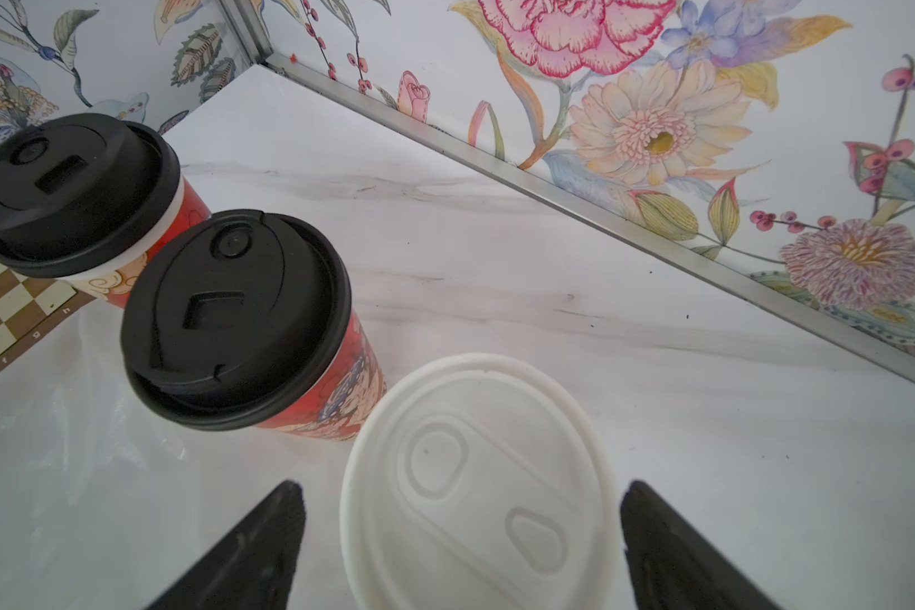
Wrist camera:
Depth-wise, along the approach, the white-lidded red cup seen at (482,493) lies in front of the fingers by 11 millimeters.
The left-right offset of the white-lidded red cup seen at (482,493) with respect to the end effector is 6 millimeters right.
